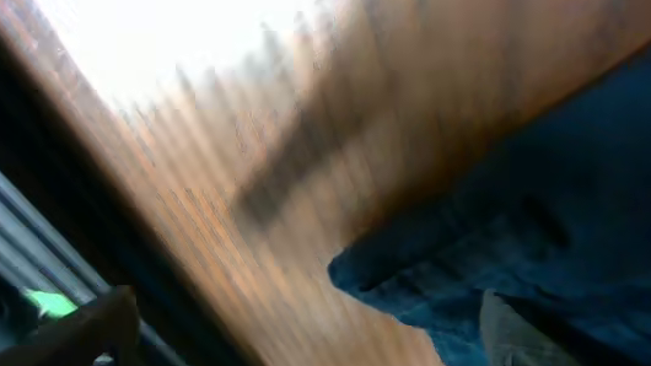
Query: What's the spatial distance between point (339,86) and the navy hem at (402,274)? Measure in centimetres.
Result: 4.9 centimetres
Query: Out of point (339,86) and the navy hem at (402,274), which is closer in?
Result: Point (339,86)
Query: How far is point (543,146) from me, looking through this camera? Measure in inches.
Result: 2.7 inches
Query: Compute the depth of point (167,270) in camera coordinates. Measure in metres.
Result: 0.143 metres
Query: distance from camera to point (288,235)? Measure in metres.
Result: 0.109 metres
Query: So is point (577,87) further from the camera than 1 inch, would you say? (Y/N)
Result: Y
